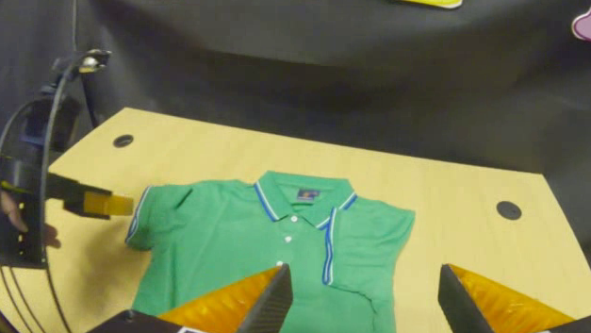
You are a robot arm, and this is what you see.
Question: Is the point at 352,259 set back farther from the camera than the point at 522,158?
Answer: no

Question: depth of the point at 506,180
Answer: 522 mm

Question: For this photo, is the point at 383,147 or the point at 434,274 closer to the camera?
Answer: the point at 434,274

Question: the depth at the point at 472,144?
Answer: 564 mm

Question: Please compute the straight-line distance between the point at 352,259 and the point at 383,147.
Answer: 338 mm

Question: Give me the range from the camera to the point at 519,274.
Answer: 330 mm

